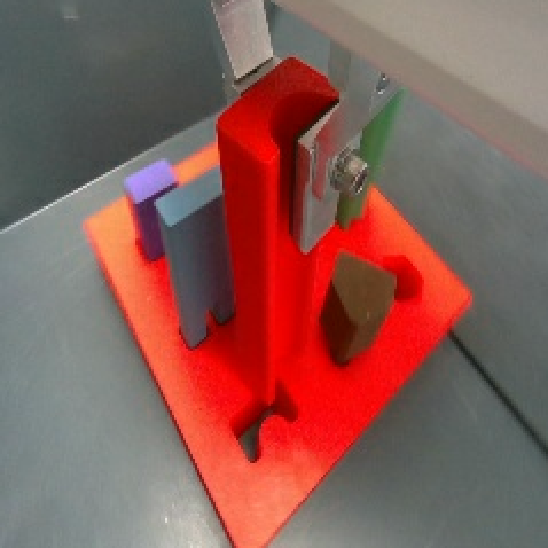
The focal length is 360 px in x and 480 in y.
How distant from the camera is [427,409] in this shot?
0.301 m

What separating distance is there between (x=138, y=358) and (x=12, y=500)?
108 millimetres

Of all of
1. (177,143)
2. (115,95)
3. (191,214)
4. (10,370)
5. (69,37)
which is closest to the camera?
(191,214)

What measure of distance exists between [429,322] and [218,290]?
165 mm

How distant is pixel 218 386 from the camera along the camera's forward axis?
0.242 metres

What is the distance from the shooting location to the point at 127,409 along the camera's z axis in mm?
278

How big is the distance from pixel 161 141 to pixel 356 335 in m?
0.296

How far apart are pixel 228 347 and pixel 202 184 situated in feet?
0.339

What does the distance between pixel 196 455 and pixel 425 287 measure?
200 millimetres

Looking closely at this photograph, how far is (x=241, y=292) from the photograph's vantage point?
0.191 metres

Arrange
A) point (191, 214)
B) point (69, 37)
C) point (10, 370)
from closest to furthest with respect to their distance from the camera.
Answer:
1. point (191, 214)
2. point (10, 370)
3. point (69, 37)

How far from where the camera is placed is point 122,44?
341 mm

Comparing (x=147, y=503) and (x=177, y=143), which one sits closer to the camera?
(x=147, y=503)

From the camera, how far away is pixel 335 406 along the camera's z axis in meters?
0.243

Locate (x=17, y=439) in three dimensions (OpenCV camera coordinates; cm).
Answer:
(-19.1, 9.2, 26.1)

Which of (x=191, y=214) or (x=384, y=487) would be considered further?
(x=384, y=487)

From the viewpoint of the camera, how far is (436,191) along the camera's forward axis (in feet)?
1.098

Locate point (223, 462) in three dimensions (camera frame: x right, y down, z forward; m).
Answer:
(-0.031, 0.087, 0.221)

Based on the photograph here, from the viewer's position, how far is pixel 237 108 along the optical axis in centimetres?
13.3

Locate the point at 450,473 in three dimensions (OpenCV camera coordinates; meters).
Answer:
(0.138, 0.117, 0.280)

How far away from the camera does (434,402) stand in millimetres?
304

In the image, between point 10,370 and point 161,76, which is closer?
point 10,370

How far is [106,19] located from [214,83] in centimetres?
12.9
